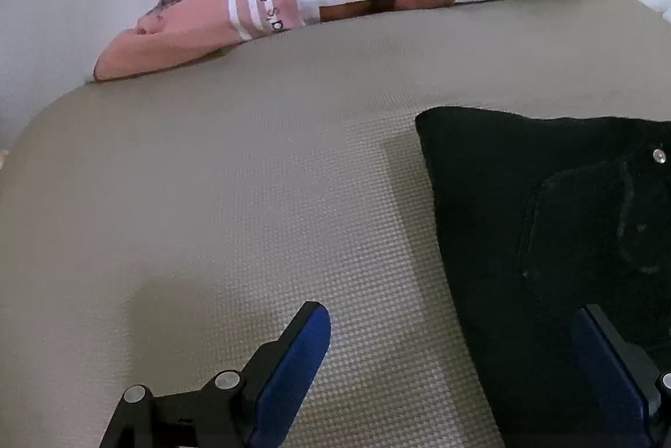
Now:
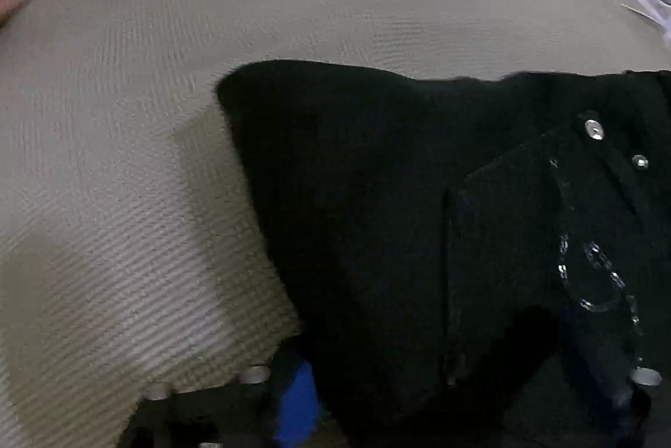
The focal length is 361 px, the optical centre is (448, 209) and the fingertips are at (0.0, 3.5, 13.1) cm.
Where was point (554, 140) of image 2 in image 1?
[626, 162]
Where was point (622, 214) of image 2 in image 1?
out of view
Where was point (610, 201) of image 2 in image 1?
[667, 207]
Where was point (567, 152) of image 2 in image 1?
[637, 172]
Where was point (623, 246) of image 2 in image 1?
out of view
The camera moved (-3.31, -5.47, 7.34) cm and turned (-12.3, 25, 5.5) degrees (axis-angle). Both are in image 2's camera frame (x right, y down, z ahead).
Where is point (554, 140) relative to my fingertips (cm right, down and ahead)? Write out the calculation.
In image 1: (626, 162)
Lens distortion: too large to triangulate
Estimated depth ≈ 15.4 cm
Right of the camera ≈ 4.8 cm
Down from the camera ≈ -3.1 cm
Offset = (right, down, depth) - fingertips = (4.8, -3.1, 15.4) - (0.0, 3.5, 13.1) = (4.8, -6.6, 2.3) cm
Between the fingers? no
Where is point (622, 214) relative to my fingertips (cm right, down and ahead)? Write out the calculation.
In image 1: out of view, so can't triangulate
Estimated depth ≈ 15.6 cm
Right of the camera ≈ 8.2 cm
Down from the camera ≈ 0.2 cm
Offset = (right, down, depth) - fingertips = (8.2, 0.2, 15.6) - (0.0, 3.5, 13.1) = (8.2, -3.3, 2.5) cm
Between the fingers? no
